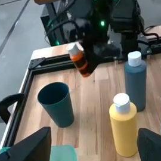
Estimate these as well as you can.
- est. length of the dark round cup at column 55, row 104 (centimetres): 12
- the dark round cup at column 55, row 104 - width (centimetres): 7
